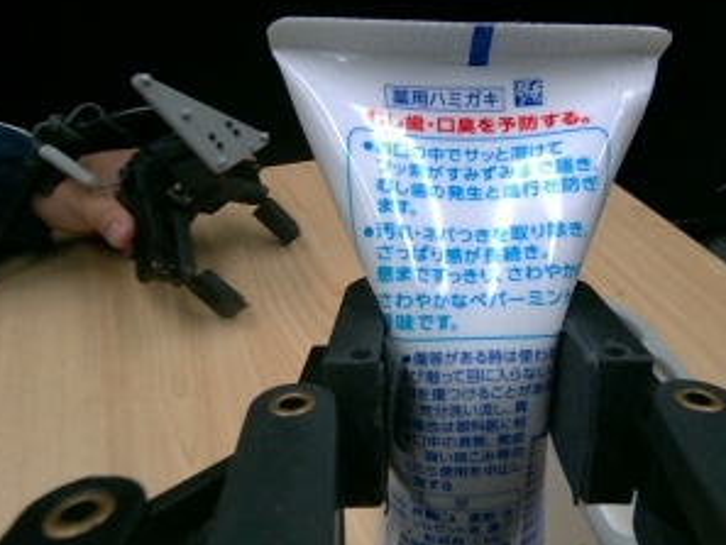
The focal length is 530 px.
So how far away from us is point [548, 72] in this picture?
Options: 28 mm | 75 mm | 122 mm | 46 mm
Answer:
75 mm
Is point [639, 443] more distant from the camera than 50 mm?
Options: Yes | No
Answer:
Yes
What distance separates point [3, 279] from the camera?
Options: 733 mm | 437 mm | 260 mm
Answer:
437 mm
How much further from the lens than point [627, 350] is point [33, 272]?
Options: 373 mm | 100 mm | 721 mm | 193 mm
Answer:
373 mm
